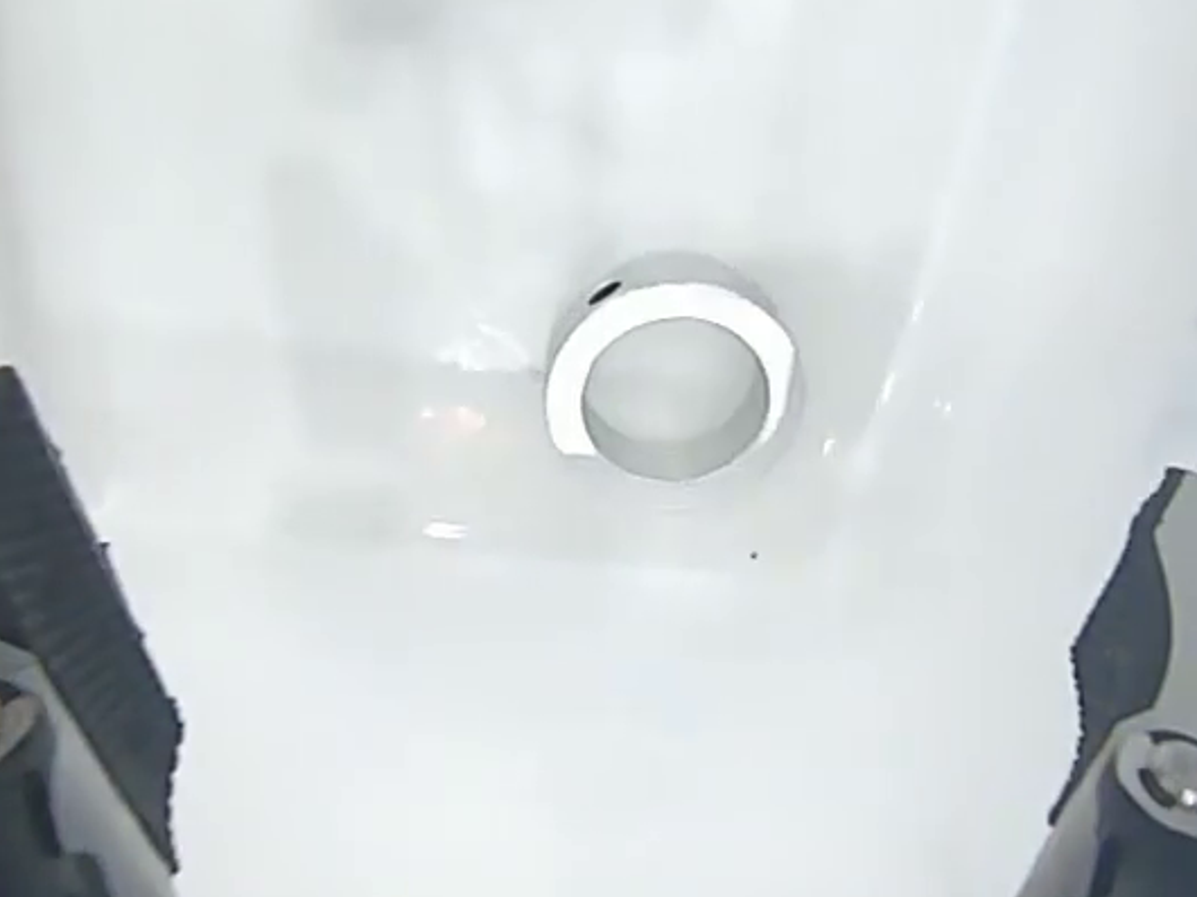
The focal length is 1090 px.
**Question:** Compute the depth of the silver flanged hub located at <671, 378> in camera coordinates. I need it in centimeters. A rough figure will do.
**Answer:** Along the camera's viewing axis, the silver flanged hub located at <671, 378> is 21 cm out.

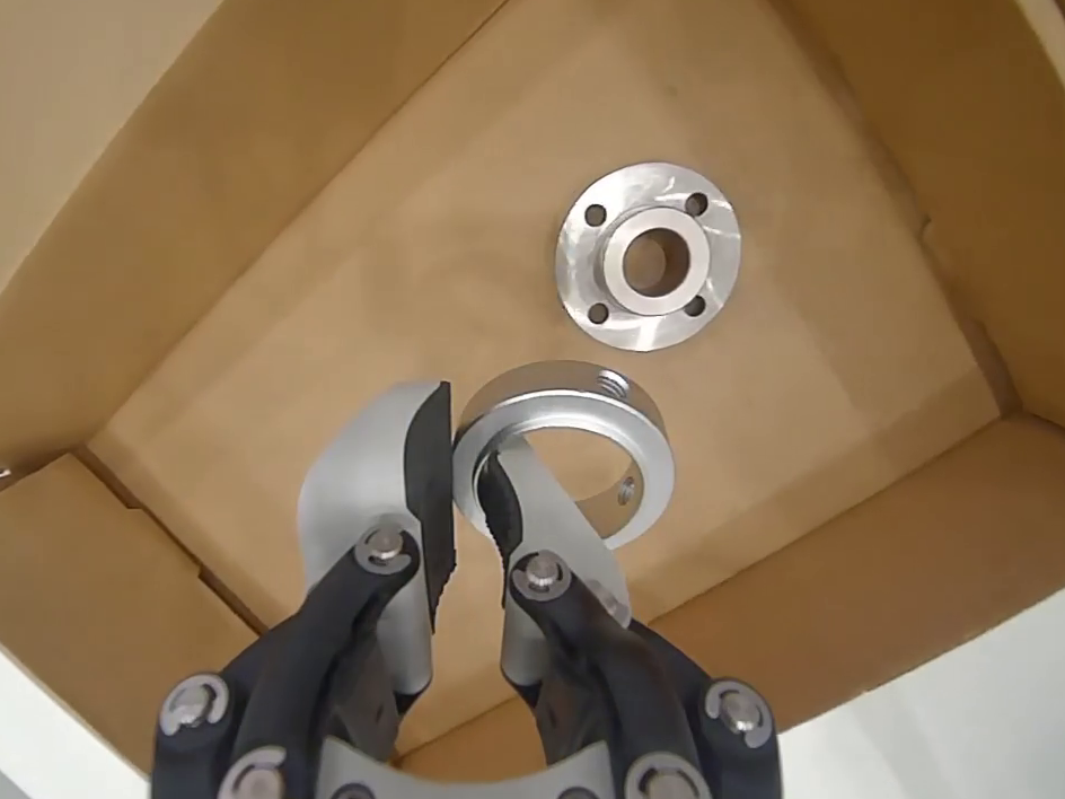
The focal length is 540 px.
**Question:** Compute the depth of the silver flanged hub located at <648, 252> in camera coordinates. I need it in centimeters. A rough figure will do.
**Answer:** Along the camera's viewing axis, the silver flanged hub located at <648, 252> is 17 cm out.

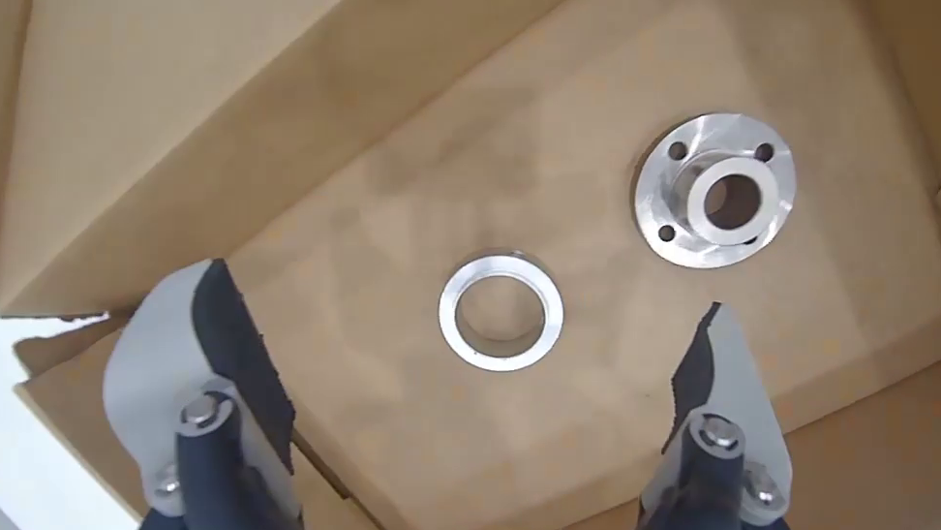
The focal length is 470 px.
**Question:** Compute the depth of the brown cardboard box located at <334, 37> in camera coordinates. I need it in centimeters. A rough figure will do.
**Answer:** Along the camera's viewing axis, the brown cardboard box located at <334, 37> is 12 cm out.

